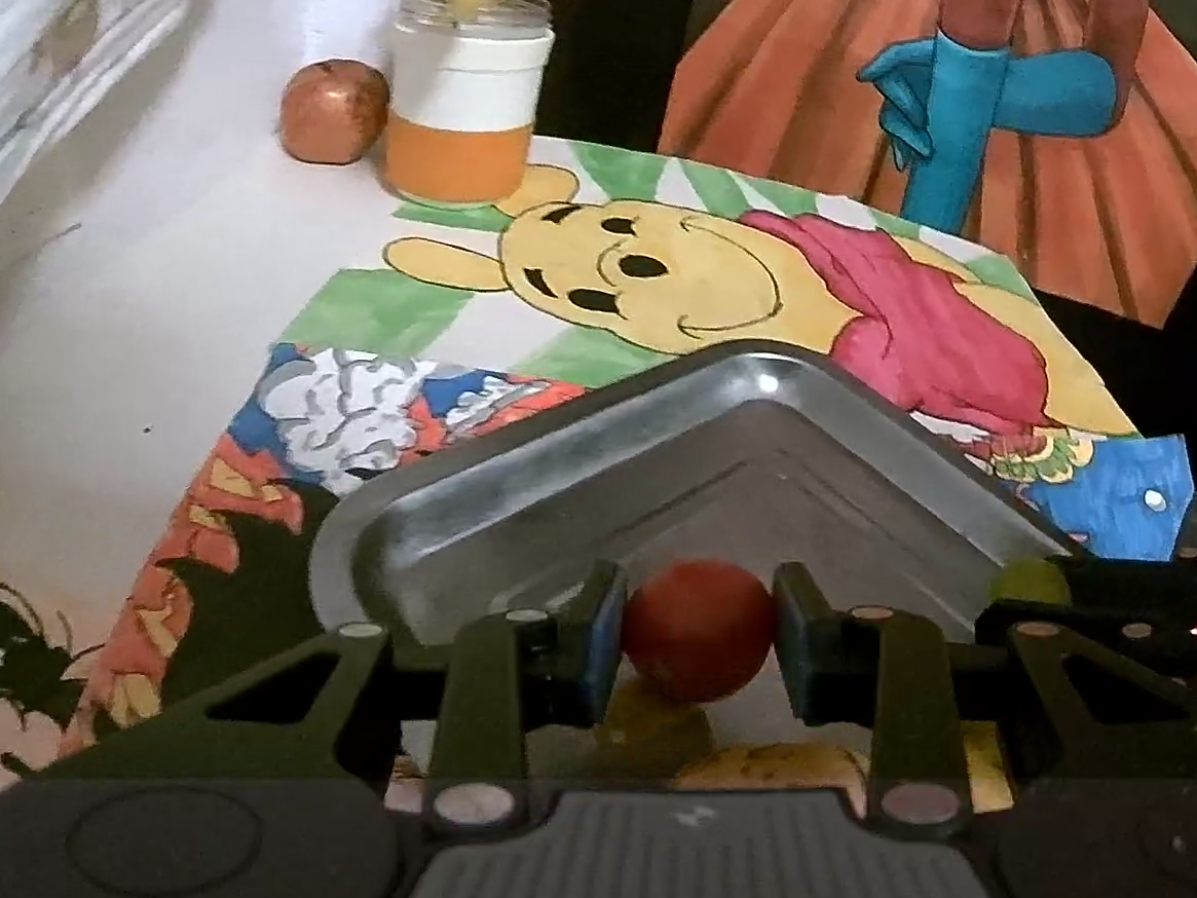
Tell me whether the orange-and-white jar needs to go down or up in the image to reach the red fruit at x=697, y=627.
down

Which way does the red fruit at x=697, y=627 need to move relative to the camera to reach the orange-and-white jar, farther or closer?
farther

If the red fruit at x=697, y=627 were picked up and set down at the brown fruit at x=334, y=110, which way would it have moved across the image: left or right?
left

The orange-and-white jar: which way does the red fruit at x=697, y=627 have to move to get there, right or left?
left

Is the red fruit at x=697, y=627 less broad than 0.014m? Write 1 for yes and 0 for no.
0

